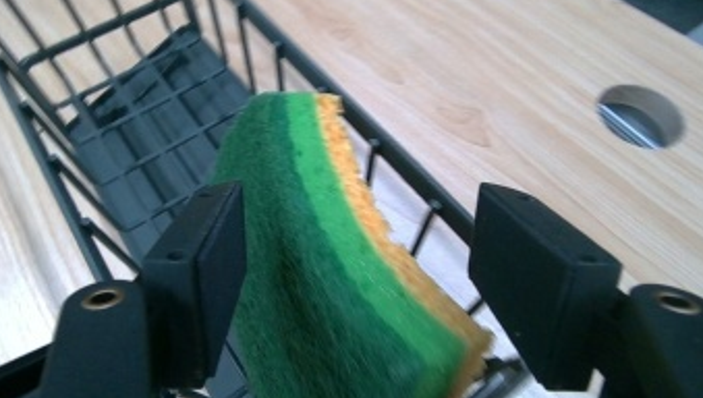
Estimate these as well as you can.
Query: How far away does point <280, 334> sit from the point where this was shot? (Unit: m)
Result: around 0.094 m
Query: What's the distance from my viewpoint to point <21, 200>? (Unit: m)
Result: around 0.235 m
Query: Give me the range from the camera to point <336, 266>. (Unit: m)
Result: around 0.086 m
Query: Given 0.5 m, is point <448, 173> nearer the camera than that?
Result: yes
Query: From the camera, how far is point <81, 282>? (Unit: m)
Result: around 0.214 m
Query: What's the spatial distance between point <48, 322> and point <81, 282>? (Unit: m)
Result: around 0.022 m
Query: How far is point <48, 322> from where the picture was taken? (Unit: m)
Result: around 0.204 m
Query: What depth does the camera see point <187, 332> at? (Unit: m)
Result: around 0.068 m
